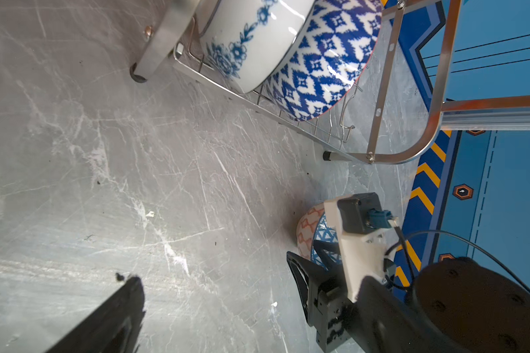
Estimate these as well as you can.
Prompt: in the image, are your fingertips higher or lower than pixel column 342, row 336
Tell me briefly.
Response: The fingertips are higher in the image.

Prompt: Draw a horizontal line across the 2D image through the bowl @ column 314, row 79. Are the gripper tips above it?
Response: No.

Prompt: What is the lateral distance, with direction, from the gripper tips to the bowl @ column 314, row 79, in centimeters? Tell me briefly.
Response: 4.9 centimeters to the right, more or less.

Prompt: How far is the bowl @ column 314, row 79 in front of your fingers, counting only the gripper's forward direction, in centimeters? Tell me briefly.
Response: Roughly 11.6 centimeters ahead of the tips.

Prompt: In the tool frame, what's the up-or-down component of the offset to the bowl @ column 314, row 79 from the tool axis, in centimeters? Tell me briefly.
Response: A correction of 6.5 centimeters up.

